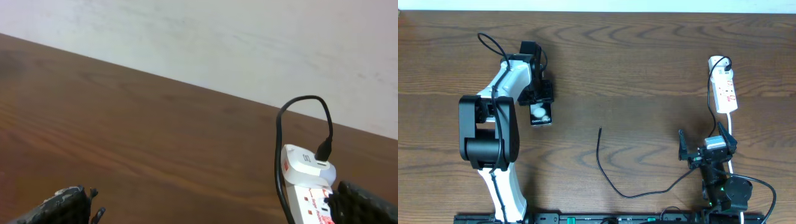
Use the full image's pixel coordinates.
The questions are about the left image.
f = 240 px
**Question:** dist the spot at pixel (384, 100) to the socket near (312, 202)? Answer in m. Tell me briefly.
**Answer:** About 0.418 meters.

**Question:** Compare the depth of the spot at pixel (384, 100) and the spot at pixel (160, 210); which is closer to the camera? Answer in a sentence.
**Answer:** The spot at pixel (160, 210) is nearer the lens.

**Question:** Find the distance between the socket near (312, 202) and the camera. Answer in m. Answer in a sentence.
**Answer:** It's roughly 0.307 meters from the lens.

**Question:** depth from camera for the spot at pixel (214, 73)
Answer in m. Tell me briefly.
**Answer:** Somewhere near 0.611 meters.

